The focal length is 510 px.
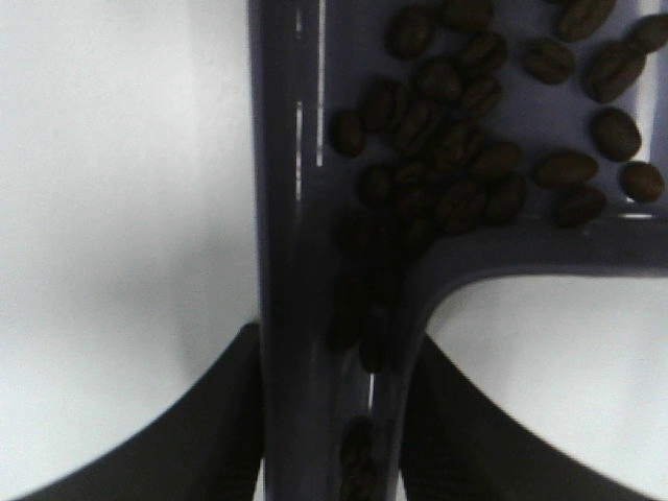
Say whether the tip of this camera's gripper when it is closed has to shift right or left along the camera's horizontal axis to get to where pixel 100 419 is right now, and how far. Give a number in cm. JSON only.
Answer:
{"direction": "left", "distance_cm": 5.3}

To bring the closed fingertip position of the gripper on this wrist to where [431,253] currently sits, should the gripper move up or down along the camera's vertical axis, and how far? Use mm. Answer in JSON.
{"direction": "up", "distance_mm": 26}

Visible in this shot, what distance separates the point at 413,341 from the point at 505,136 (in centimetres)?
4.6

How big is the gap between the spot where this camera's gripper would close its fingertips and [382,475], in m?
0.035

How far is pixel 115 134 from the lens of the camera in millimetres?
93

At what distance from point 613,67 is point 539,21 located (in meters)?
0.018

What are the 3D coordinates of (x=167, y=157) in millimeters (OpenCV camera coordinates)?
(-30, -13, 95)

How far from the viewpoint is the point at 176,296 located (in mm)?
107

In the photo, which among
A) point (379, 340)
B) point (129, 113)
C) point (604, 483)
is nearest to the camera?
point (604, 483)

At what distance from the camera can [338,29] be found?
0.330 feet

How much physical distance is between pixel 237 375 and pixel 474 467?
0.044 metres

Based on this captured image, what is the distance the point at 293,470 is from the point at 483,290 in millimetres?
67

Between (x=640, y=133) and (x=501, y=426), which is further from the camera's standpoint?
(x=640, y=133)

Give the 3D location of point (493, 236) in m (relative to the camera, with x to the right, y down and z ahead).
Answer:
(0.034, 0.002, 0.109)

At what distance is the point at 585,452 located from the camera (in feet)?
0.451

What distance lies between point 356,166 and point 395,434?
0.208 ft

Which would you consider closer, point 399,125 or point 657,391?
point 399,125

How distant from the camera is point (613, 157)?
108mm

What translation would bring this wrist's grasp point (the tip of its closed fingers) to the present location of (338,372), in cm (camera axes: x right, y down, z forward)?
(0.2, 0.3, 0.2)

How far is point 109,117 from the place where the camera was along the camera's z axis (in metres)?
0.092

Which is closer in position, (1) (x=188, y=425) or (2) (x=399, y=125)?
(1) (x=188, y=425)

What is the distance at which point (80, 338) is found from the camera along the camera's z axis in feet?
0.358

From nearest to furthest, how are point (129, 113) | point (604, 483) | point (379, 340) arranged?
1. point (604, 483)
2. point (129, 113)
3. point (379, 340)

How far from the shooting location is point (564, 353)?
0.408ft

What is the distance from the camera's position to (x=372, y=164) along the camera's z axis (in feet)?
0.358

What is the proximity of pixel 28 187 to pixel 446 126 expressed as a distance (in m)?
0.080

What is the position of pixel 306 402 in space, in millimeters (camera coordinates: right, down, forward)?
(-6, 43, 126)
